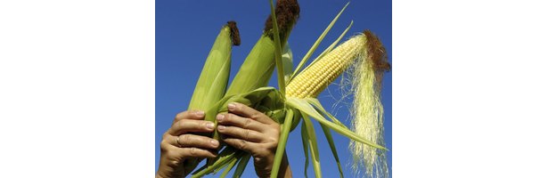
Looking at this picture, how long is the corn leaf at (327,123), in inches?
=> Roughly 7.3 in.
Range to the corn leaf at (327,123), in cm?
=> Roughly 117.8 cm.
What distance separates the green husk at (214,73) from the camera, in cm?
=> Roughly 120.0 cm.
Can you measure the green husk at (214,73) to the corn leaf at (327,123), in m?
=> Roughly 0.203 m.
